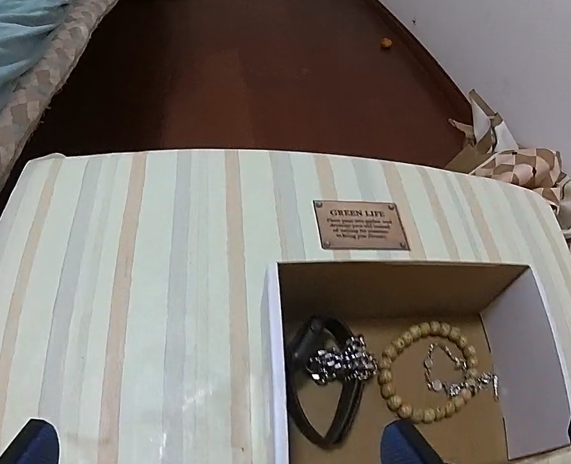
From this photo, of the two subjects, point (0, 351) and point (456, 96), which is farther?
point (456, 96)

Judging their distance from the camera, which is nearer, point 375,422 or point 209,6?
point 375,422

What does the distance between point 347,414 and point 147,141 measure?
97.7 centimetres

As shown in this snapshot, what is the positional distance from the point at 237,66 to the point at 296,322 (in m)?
1.255

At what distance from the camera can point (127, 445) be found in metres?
0.195

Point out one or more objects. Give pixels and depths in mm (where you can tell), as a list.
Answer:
- sparkly silver chain (342, 361)
- black strap (316, 423): 217 mm
- open cardboard box (401, 283): 228 mm
- small brown plaque (363, 224): 318 mm
- striped worktop (118, 321): 243 mm
- thin silver bracelet (462, 376)

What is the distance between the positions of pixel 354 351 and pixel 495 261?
7.10 inches

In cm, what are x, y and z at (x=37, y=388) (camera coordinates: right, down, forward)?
(-16.2, 9.9, 20.5)

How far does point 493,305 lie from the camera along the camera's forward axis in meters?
0.261

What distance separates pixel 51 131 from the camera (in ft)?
3.381

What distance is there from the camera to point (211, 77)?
1.247 m

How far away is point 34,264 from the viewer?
26.2 cm

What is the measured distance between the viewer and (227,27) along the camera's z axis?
152.7cm

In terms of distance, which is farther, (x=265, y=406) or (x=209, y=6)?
(x=209, y=6)

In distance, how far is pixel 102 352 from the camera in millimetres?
228

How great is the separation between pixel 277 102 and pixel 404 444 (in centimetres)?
118.5

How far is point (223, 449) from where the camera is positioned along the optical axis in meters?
0.203

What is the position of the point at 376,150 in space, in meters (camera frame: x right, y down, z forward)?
(0.263, -0.240, 1.099)
